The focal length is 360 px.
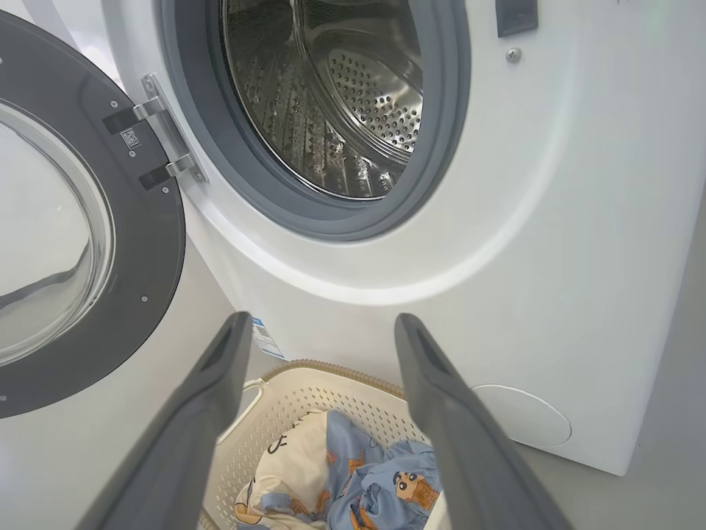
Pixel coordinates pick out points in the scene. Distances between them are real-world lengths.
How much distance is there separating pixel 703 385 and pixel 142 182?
749 mm

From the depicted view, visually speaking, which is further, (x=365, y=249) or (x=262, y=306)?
(x=262, y=306)

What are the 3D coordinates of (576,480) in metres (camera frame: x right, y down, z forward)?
(0.258, 0.248, 0.421)

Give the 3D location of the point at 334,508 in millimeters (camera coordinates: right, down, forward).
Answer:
(-21, 279, 394)

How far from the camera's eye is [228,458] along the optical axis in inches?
17.53

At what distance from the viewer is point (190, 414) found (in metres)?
0.068

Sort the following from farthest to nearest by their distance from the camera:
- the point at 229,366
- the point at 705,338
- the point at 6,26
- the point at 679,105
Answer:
the point at 705,338
the point at 6,26
the point at 679,105
the point at 229,366

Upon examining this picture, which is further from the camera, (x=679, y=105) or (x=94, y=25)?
(x=94, y=25)

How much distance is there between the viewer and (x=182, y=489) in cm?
5.6

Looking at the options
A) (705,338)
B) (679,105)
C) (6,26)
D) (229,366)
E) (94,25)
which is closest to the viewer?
(229,366)

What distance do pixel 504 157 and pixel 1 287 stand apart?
53.1 cm

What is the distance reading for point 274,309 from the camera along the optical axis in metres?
0.570

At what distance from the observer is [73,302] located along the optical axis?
0.409m

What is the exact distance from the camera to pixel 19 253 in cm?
37.1

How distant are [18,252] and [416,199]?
17.37 inches

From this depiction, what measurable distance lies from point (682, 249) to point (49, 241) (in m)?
0.573

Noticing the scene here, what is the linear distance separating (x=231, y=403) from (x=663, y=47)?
0.253m

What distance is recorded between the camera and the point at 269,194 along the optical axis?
0.458 m

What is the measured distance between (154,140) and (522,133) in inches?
15.99

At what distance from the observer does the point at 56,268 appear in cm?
39.5

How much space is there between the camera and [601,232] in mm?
259

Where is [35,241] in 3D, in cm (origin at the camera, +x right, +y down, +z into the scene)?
(-36.5, -2.9, 37.6)
